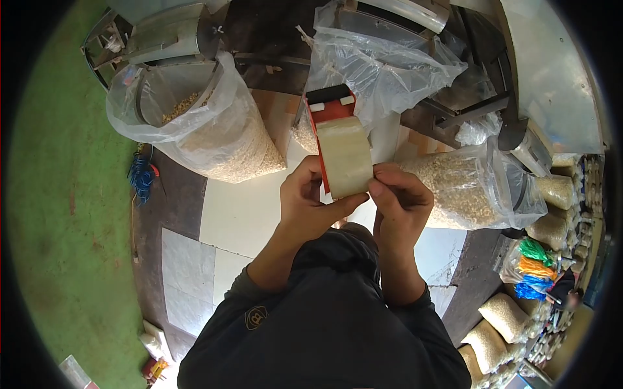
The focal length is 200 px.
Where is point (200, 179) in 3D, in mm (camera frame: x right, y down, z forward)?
(-936, -132, 1471)

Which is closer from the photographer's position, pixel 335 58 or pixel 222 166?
pixel 335 58

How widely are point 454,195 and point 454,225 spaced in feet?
0.434

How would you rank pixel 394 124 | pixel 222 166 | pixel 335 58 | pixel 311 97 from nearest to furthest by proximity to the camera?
pixel 311 97, pixel 335 58, pixel 222 166, pixel 394 124

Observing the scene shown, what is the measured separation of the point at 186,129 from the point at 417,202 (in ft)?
1.581

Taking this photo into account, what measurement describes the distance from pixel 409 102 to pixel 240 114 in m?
0.603

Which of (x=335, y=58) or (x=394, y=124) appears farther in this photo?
(x=394, y=124)

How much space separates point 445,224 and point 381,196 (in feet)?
2.738

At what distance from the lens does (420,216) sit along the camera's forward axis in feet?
0.703

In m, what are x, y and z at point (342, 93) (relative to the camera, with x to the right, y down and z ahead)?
(0.037, -0.130, 0.230)

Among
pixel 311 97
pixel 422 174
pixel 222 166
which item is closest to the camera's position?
pixel 311 97

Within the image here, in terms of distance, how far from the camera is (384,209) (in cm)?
20.0

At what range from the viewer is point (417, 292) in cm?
30.6

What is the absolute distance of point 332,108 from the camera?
0.796 ft

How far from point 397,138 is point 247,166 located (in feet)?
3.908

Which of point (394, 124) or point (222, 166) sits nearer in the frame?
point (222, 166)

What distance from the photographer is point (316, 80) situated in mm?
660

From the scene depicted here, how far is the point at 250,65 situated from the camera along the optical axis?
1457 mm

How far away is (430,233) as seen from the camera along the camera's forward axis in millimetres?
1615

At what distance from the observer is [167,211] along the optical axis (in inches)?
60.59

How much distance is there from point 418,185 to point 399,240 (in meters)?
0.067

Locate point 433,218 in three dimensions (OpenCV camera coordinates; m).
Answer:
(0.575, 0.112, 0.833)

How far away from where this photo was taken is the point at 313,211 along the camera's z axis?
23.2 centimetres
